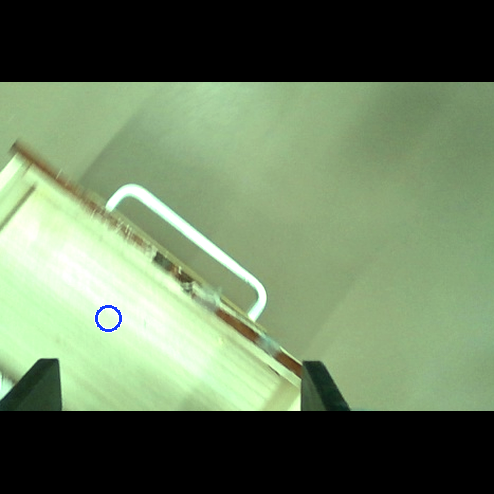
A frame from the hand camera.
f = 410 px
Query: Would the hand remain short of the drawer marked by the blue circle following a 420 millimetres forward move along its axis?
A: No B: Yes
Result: A
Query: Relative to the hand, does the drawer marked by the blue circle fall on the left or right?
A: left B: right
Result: A
